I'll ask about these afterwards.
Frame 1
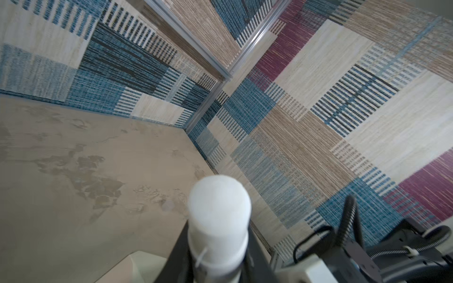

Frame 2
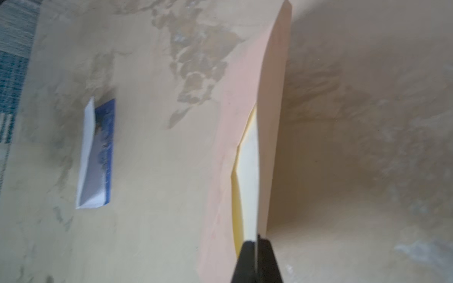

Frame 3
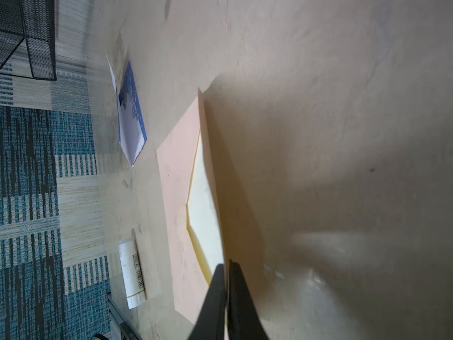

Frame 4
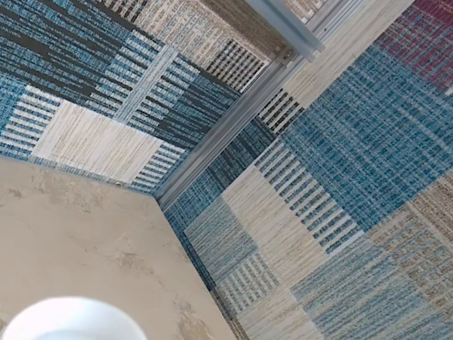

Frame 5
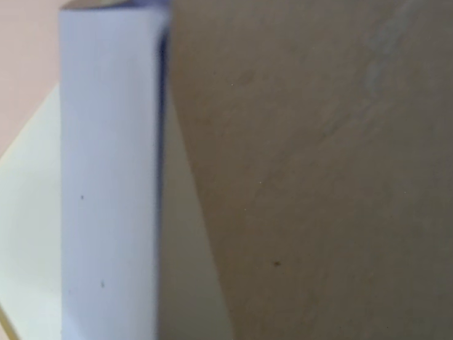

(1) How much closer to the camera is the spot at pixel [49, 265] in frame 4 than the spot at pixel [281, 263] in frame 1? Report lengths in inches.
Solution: 6.6in
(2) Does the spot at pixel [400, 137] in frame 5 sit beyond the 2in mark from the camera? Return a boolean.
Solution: True
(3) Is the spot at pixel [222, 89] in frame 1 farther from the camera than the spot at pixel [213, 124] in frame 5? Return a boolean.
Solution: True
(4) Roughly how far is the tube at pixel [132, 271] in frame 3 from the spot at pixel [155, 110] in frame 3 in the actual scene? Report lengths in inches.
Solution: 9.3in
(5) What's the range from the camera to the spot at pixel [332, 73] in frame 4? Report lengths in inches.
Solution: 32.6in
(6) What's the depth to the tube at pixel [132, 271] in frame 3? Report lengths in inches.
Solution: 11.9in
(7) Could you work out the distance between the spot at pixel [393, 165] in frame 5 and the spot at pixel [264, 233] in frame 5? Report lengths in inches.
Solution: 1.2in
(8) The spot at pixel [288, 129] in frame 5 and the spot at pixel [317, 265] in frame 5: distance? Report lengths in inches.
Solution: 1.2in
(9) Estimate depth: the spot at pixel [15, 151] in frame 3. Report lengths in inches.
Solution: 21.8in
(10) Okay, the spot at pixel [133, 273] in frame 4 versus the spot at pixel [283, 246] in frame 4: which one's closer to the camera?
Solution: The spot at pixel [133, 273] in frame 4
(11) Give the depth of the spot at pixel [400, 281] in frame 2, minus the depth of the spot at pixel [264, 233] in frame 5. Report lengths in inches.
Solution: 1.2in
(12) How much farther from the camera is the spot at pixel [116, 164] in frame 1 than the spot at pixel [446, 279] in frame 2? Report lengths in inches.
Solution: 12.7in
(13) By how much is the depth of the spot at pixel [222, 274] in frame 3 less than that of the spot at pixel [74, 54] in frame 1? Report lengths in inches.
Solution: 13.7in
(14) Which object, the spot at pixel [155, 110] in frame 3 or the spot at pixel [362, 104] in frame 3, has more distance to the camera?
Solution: The spot at pixel [155, 110] in frame 3
